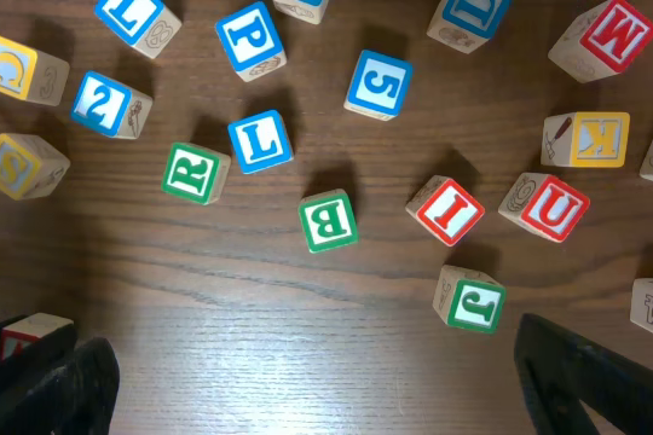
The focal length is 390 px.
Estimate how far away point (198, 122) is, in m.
0.254
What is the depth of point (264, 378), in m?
0.279
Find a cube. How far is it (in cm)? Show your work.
Location: (28, 74)
Edges: (13, 97), (32, 49)
Span in pixels = sqrt((32 - 13)^2 + (97 - 49)^2) = 52 px
Physical span ≈ 3.0 cm
Depth = focal length * physical span / span in pixels = 390 * 3.0 / 52 = 22.5 cm
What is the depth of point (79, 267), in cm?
27.2
